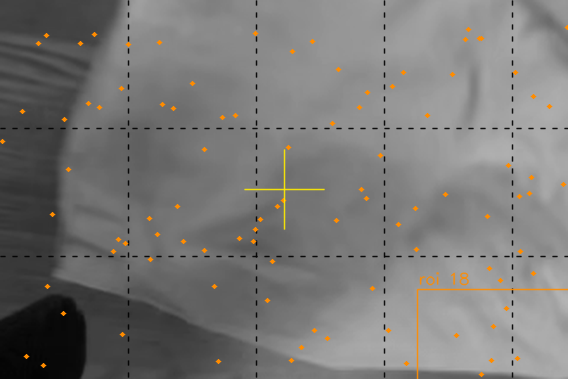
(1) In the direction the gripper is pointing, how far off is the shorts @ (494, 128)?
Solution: 203 millimeters
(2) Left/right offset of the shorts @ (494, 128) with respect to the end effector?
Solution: 75 millimeters right
